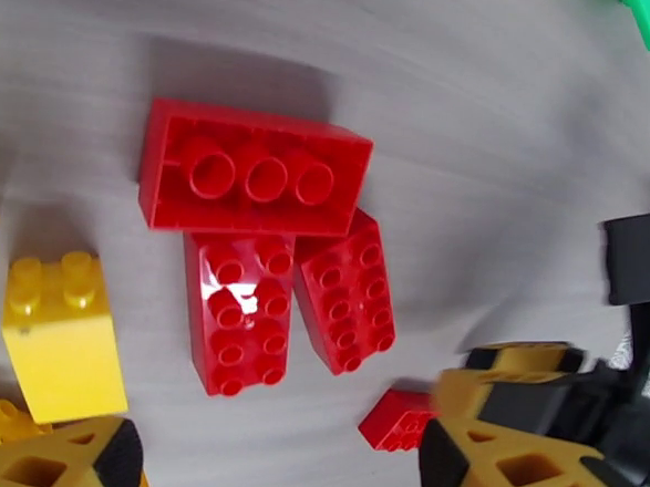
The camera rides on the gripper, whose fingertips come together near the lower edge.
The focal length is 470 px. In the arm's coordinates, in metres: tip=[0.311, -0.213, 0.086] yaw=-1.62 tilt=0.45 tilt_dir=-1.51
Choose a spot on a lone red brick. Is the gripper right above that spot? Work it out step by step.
Lone red brick: pixel (394, 417)
Going straight down, the gripper lands at: (171, 281)
Gap right in the image: about 0.109 m
Gap up in the image: about -0.111 m
Image right, in the arm's axes = (cos(yaw), sin(yaw)) = (cos(-1.62), sin(-1.62)) = (-0.049, -0.999)
Image up, in the arm's axes = (-sin(yaw), cos(yaw)) = (0.999, -0.049)
Move = gap right * image right + gap up * image up = 0.109 * (-0.049, -0.999) + (-0.111) * (0.999, -0.049) = (-0.116, -0.103) m
Target = tip + move = (0.311, -0.213) + (-0.116, -0.103) = (0.195, -0.316) m
Distance to move = sqrt((-0.116)^2 + (-0.103)^2) = 0.155 m
Lined up (within 0.02 m)? 0.155 >= 0.02, so no
